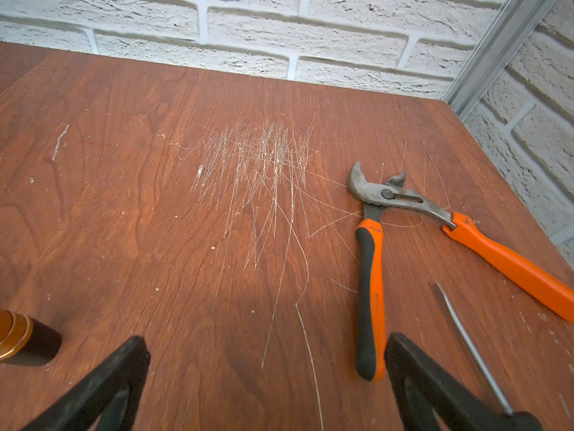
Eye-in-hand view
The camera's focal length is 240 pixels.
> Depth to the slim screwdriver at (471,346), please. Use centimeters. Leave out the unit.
17.2
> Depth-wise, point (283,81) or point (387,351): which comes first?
point (387,351)
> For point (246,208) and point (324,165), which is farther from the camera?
point (324,165)
